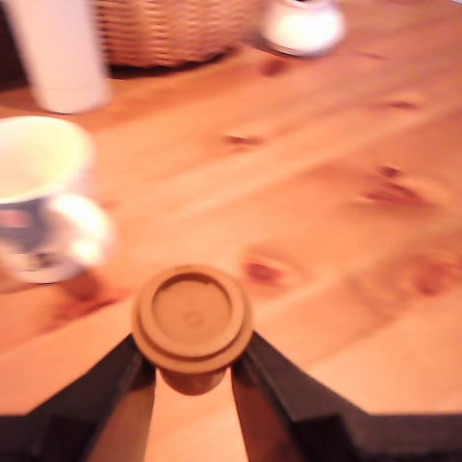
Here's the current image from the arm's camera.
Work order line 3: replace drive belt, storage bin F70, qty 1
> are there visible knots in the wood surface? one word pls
Yes
> Would the brown coffee capsule near [192, 319] make it through a 2 in-wide passage? Yes or no?
yes
> Nearer to camera: the brown coffee capsule near [192, 319], or the wooden table near [344, 242]? Reply in plain English.
The brown coffee capsule is nearer the lens.
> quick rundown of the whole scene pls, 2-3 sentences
A gripper with dark fingers is holding a round orange-brown item with a rimmed top over a knotty wooden table. A white mug with a dark design sits to the left, with a pale upright cylinder behind it. A woven basket and a small white container are at the back.
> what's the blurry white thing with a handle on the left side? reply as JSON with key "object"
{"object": "mug"}
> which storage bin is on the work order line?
Bin F70
